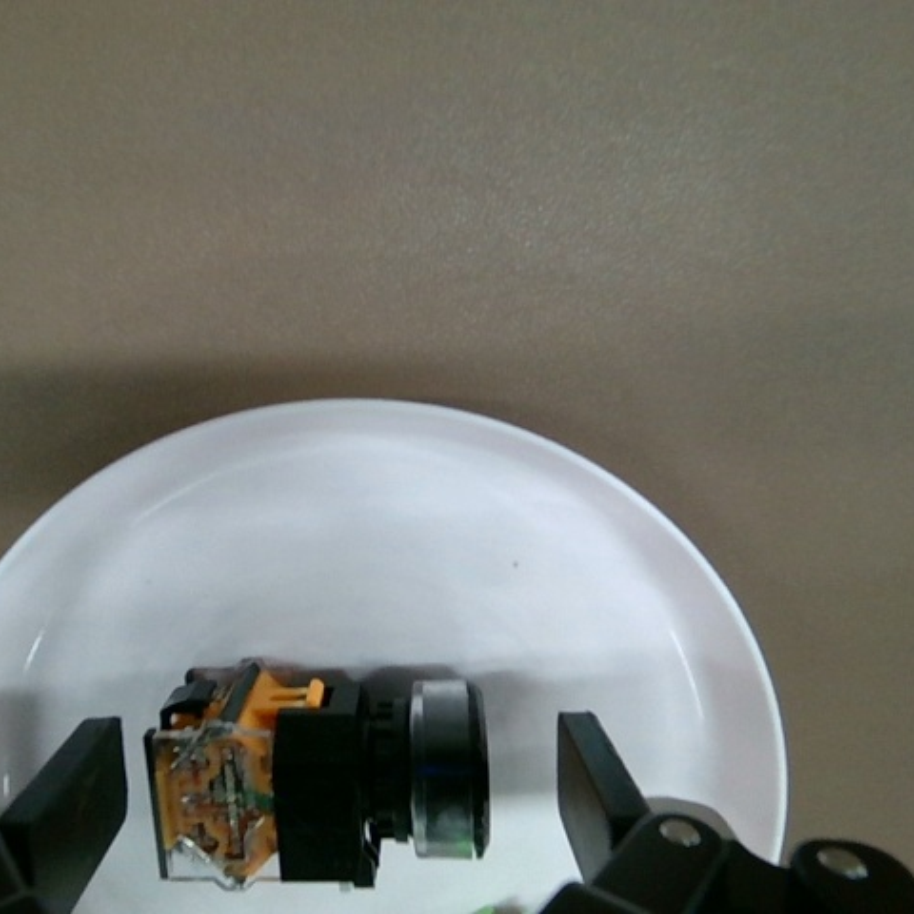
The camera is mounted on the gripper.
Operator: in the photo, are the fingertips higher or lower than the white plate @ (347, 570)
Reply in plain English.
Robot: The fingertips are lower in the photo.
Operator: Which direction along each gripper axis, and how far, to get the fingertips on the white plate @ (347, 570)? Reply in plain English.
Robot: It needs 0.2 centimeters right, 3.5 centimeters up and 0.5 centimeters forward.
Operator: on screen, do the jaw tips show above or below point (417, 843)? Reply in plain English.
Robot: The jaw tips appear above point (417, 843) in the frame.
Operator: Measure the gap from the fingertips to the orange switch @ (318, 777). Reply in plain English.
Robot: 2.4 centimeters.
